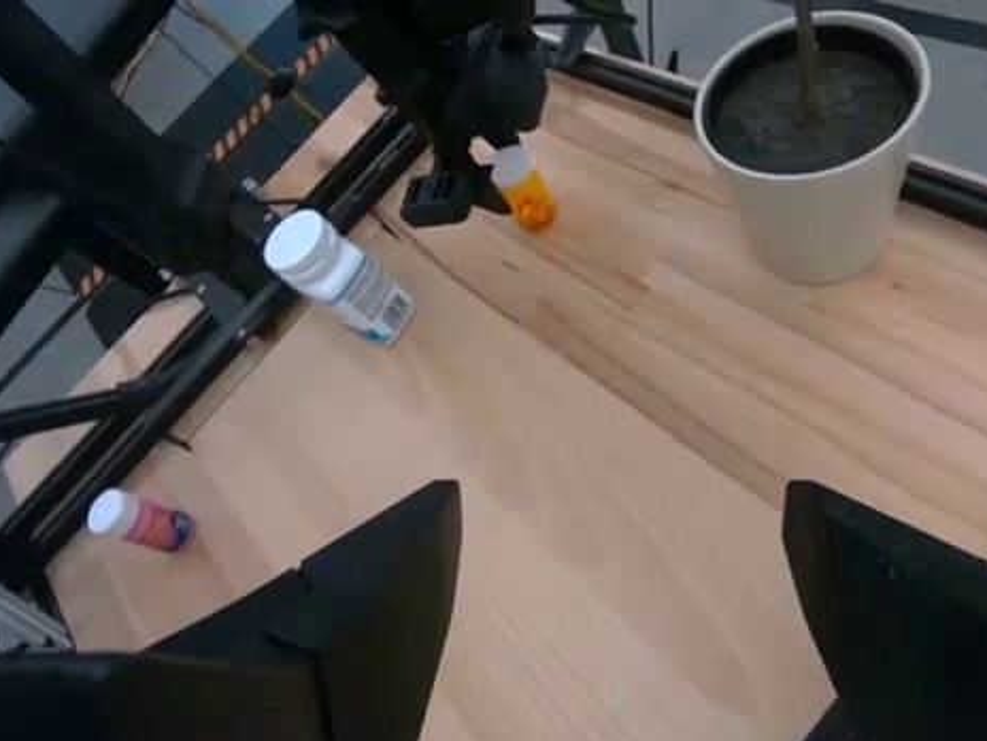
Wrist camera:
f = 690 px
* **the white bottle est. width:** 0.037 m.
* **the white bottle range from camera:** 0.374 m.
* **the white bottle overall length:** 0.090 m.
